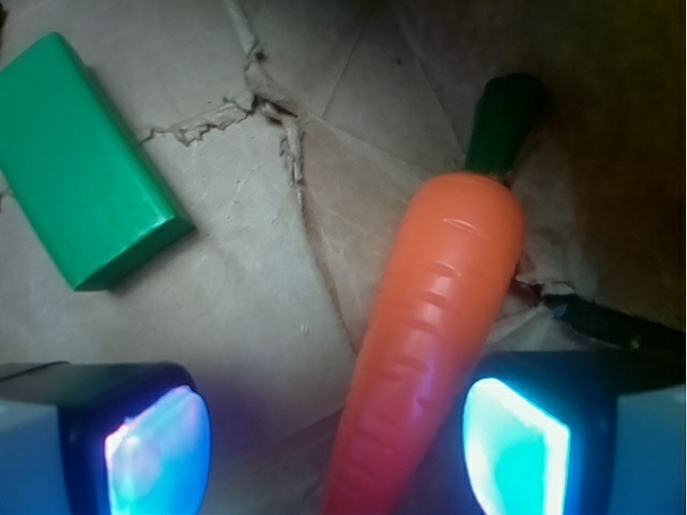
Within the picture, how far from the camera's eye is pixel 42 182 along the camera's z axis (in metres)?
0.08

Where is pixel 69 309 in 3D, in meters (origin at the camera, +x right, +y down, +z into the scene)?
(-0.067, 0.012, 0.088)

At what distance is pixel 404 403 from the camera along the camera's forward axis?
73 mm

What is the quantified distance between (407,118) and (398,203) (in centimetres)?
2.8

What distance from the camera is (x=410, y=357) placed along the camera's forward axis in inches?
2.92

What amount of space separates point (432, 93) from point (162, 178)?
0.277ft

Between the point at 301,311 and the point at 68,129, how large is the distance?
0.07m

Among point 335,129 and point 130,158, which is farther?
point 335,129

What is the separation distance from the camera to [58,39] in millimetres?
81

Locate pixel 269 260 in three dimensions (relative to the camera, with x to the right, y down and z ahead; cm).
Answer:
(-1.5, -0.1, 9.5)

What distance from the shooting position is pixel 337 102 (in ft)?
0.34

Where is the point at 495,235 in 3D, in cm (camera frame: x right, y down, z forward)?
(3.7, -0.6, 7.6)

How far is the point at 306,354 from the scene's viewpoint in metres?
0.09

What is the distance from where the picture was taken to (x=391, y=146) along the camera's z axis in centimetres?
10.5

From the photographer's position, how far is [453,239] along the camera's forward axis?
0.08 m

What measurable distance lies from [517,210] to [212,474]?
3.89 inches

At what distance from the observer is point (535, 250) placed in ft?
0.30

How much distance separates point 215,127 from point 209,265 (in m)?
0.04

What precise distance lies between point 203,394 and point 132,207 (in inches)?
1.93
